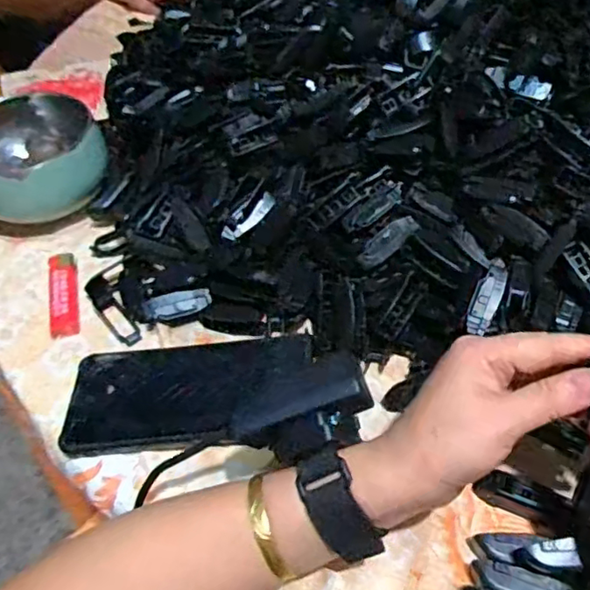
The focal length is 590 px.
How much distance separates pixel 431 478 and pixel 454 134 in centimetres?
25.6

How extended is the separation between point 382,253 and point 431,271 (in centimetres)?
3.8

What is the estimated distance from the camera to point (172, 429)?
1.272 ft

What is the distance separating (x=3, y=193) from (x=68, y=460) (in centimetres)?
22.7

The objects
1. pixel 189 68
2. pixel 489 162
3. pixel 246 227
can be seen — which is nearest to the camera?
pixel 489 162

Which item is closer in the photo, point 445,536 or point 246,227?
point 445,536

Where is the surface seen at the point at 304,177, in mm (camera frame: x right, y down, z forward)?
(8, -89, 459)

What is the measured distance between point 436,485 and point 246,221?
0.266 m

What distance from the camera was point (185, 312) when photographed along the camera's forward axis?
44.6 centimetres

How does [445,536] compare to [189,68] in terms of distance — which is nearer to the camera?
[445,536]

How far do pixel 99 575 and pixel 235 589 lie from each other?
0.070 m

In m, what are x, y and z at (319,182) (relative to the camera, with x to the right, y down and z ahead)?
(0.020, -0.083, 0.451)

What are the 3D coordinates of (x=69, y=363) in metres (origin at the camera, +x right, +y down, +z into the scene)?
(-0.162, 0.051, 0.443)

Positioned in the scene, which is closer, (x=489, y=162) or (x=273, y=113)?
(x=489, y=162)

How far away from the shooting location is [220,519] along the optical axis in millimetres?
315

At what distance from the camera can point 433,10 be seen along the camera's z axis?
0.434 meters

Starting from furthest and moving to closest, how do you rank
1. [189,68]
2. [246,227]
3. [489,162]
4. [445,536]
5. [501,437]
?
[189,68], [246,227], [489,162], [445,536], [501,437]

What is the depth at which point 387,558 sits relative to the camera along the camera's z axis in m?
0.326

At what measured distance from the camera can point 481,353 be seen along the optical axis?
0.902 ft

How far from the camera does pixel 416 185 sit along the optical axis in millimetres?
430

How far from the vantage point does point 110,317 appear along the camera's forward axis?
46.5 cm

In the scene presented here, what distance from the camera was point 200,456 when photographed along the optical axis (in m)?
0.372

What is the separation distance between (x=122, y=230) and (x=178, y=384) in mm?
157
